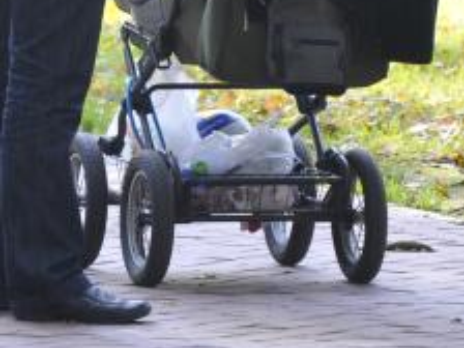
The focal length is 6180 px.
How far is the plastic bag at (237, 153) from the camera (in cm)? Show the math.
Opposite edges: (180, 165), (293, 165)
Actual size ≈ 32.6 cm
Size in the image = 293 - 180 = 113 px
Distance = focal length × actual size / size in the image = 6180 × 32.6 / 113 = 1782.9 cm
